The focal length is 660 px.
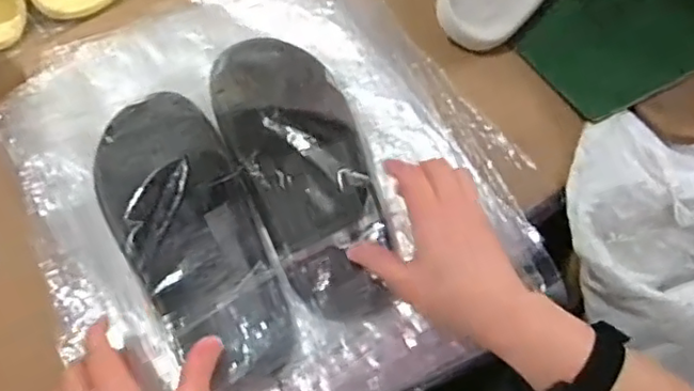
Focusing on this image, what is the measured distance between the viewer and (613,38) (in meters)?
0.62

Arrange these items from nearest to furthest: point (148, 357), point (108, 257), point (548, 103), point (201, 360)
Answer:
point (201, 360) → point (148, 357) → point (108, 257) → point (548, 103)

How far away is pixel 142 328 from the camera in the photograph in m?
0.49

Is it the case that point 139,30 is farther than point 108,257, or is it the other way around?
point 139,30

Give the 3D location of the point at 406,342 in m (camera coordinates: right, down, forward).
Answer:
(0.045, 0.111, 0.497)

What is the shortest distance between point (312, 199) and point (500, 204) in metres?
0.16

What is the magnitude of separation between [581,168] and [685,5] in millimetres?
219

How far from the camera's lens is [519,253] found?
530mm

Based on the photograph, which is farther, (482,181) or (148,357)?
(482,181)

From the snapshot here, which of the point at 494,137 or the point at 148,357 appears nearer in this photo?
the point at 148,357

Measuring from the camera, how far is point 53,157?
56.6 cm

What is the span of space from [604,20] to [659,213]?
0.20m

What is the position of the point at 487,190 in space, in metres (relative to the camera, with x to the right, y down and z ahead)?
(0.118, -0.004, 0.553)

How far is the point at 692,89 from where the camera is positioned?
23.66 inches

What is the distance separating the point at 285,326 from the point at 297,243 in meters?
0.06

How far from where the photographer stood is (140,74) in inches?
23.94

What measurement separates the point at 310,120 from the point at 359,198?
7.3 centimetres

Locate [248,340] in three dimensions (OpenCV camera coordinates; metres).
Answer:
(-0.069, 0.102, 0.462)

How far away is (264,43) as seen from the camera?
60.2 centimetres

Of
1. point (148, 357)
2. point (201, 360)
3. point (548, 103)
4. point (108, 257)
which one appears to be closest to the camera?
point (201, 360)

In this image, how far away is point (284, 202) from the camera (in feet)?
1.66

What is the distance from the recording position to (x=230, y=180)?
49.8 centimetres

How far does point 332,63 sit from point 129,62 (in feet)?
0.62
